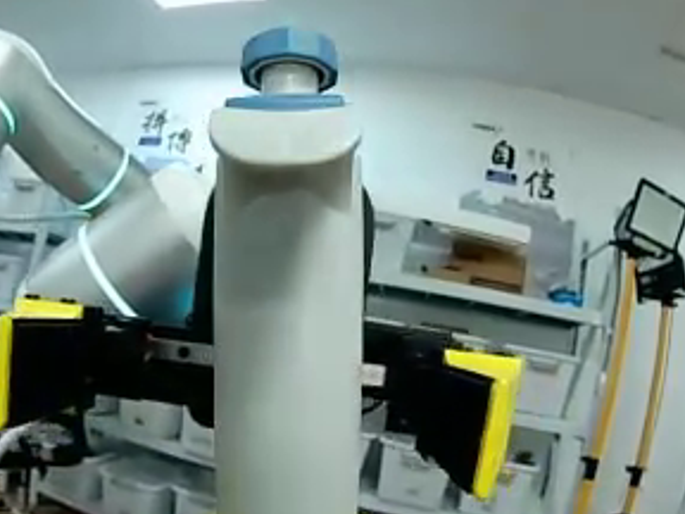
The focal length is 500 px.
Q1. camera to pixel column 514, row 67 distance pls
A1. 241.8 centimetres

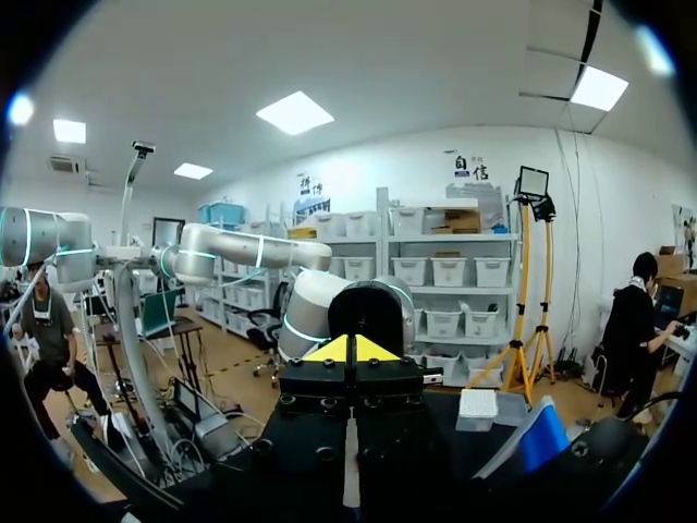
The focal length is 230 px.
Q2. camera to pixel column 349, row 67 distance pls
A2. 132.7 centimetres

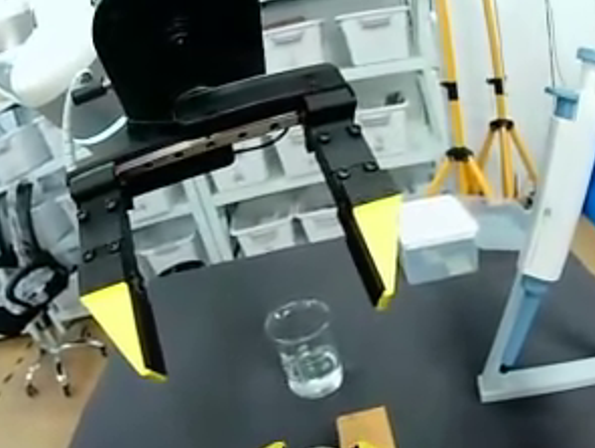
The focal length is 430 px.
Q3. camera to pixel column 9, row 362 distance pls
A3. 212.6 centimetres

